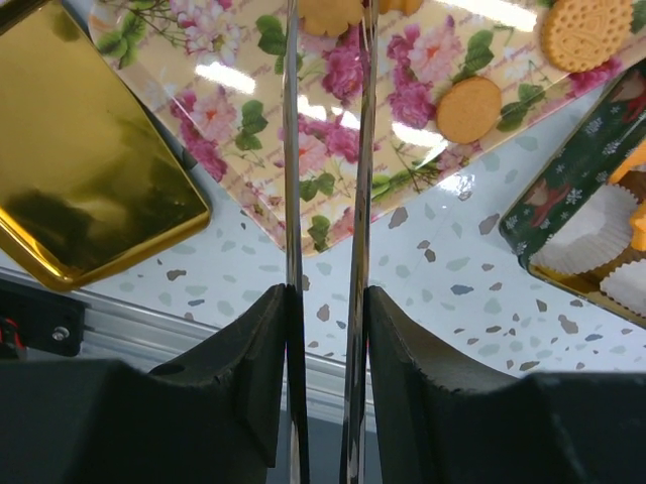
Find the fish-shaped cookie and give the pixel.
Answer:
no fish-shaped cookie in view
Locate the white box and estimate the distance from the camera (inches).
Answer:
can't see any white box
